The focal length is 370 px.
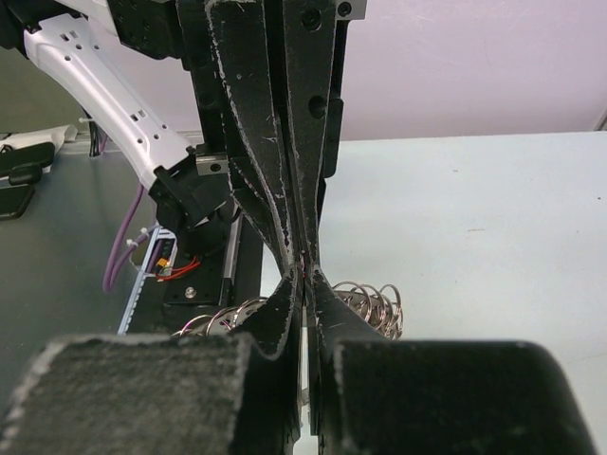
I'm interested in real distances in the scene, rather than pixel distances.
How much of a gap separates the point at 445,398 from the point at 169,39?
0.28 m

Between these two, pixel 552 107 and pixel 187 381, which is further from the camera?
pixel 552 107

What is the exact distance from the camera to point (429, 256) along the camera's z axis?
1.695ft

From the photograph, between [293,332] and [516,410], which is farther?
[293,332]

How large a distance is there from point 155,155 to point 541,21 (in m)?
0.64

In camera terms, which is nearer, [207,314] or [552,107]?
[207,314]

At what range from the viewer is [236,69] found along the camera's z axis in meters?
0.15

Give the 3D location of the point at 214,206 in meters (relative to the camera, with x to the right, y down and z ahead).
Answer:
(-0.115, -0.029, 0.458)

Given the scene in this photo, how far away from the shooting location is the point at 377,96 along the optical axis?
2.262 feet

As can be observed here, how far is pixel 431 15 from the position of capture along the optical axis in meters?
0.59

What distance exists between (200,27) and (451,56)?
0.61 m

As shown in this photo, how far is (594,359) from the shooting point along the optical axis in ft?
1.33

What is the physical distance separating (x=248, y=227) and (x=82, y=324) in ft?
0.84

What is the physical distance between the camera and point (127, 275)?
516 mm

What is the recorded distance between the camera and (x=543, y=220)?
0.55 m

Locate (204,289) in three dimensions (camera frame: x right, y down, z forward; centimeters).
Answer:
(-13.5, 7.8, 48.5)

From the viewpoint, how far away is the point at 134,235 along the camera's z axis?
1.887 ft

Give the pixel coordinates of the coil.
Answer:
[376, 300]
